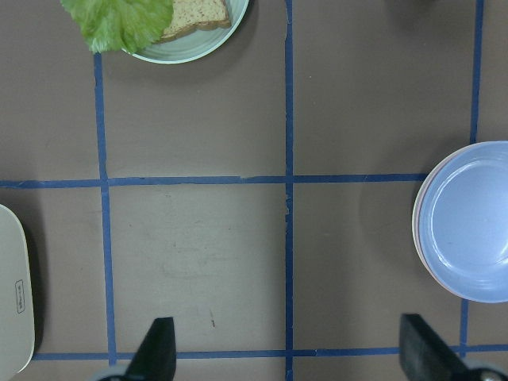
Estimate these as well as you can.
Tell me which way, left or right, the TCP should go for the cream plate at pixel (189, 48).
left
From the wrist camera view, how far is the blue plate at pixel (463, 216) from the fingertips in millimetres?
415 mm
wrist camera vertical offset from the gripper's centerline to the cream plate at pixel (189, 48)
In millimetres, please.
up: 202 mm
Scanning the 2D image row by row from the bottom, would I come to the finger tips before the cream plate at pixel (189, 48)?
yes
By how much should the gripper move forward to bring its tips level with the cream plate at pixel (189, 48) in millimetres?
322 mm
